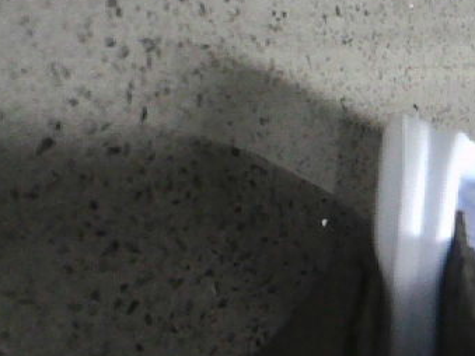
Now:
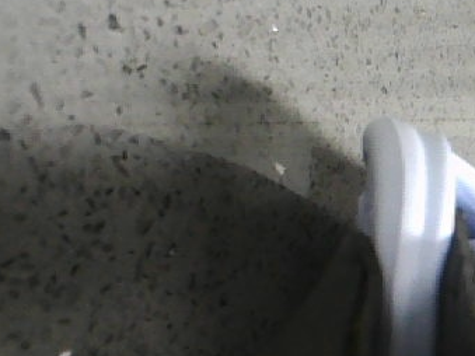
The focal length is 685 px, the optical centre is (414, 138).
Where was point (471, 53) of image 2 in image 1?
out of view
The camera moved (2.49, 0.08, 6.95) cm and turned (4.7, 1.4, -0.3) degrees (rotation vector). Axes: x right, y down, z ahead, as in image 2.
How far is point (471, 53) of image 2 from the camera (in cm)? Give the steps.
In image 1: out of view, so can't triangulate
Depth: about 32.8 cm
